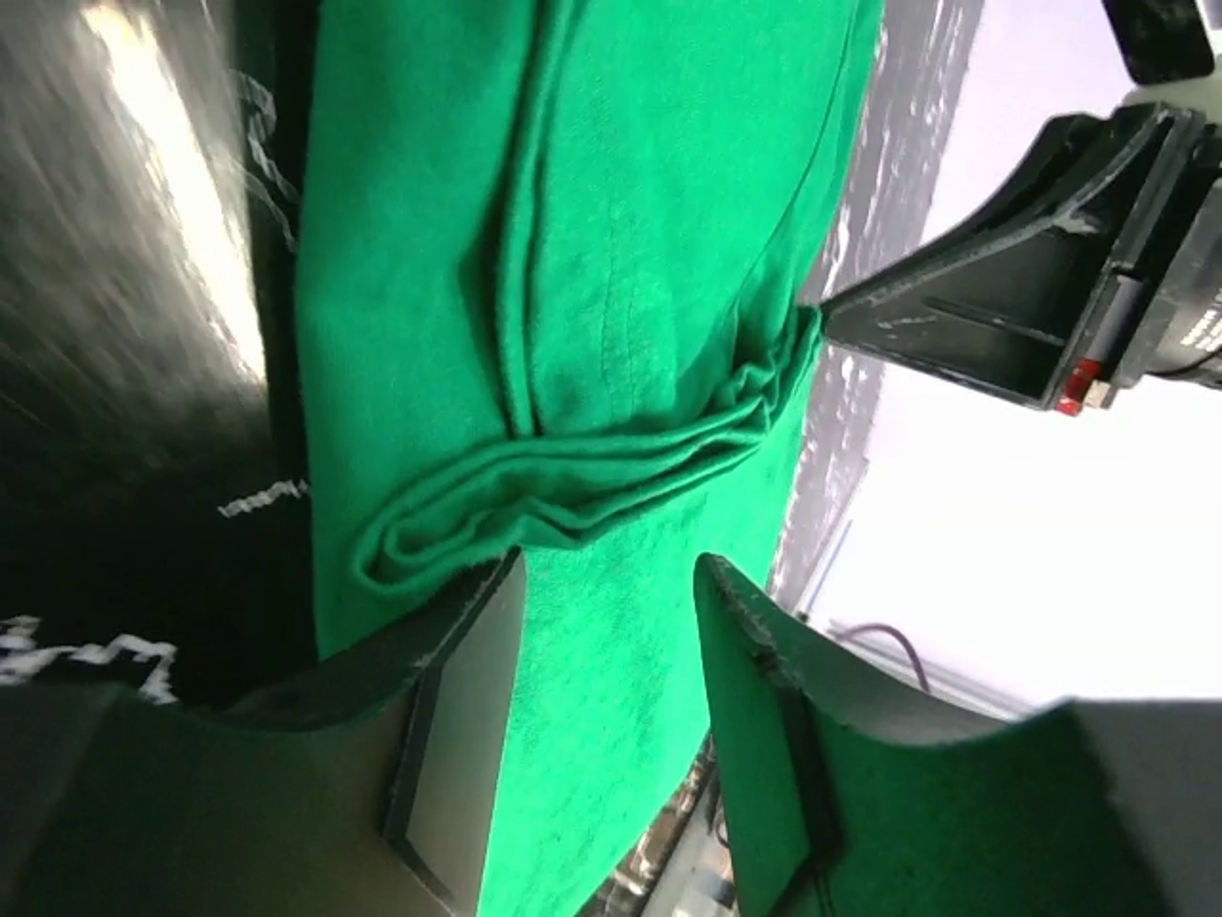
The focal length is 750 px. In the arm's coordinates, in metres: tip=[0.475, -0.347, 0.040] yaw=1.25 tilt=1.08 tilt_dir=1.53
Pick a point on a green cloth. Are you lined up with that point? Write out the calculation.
Green cloth: at (631, 230)
Going straight down, the gripper lands at: (571, 549)
Error right in the picture ≈ 0.025 m
Error up in the picture ≈ 0.058 m
Picture right, in the arm's axes = (cos(yaw), sin(yaw)) = (cos(1.25), sin(1.25)) = (0.315, 0.949)
Picture up, in the arm's axes = (-sin(yaw), cos(yaw)) = (-0.949, 0.315)
Move = error right * picture right + error up * picture up = 0.025 * (0.315, 0.949) + 0.058 * (-0.949, 0.315) = (-0.047, 0.042) m
New position = tip + move = (0.475, -0.347) + (-0.047, 0.042) = (0.428, -0.305) m
Length of the move = sqrt((-0.047)^2 + 0.042^2) = 0.063 m
Lined up (within 0.02 m)? 0.063 >= 0.02, so no
